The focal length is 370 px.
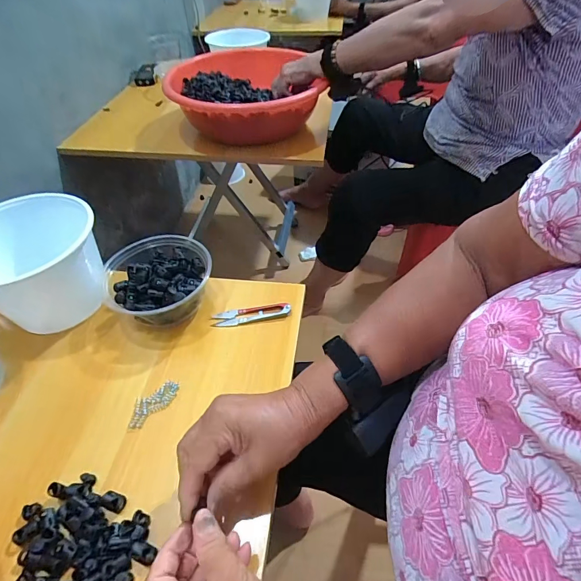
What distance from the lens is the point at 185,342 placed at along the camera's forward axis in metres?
0.459

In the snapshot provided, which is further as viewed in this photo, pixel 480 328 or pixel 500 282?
pixel 500 282

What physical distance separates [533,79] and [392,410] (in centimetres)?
74.4

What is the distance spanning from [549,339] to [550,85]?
2.524 ft

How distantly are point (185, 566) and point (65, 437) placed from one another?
190 mm

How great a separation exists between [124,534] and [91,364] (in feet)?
0.654

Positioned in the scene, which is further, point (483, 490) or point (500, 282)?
point (500, 282)

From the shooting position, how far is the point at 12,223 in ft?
1.401

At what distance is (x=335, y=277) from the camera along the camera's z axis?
104.5cm

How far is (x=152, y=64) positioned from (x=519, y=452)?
3.870 ft

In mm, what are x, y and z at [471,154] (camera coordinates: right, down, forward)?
(399, -299, 821)

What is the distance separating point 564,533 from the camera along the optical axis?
17.4 centimetres

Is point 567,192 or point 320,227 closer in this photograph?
point 567,192

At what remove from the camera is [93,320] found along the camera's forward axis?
0.478 metres

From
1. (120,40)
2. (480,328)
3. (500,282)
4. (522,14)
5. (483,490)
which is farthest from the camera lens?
(120,40)

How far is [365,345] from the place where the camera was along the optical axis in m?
0.343

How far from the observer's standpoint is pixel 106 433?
0.387 metres

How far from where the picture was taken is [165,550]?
28.0 centimetres

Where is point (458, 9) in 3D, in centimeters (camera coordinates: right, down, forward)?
(28.1, -47.1, 62.4)

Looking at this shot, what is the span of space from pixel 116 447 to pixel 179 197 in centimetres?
104.4

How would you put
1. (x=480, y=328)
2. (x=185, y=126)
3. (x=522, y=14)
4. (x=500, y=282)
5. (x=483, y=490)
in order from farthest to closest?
(x=185, y=126) → (x=522, y=14) → (x=500, y=282) → (x=480, y=328) → (x=483, y=490)

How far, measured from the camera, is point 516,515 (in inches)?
7.79

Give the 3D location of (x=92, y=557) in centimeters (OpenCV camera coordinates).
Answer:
(-16.4, 22.1, 30.8)
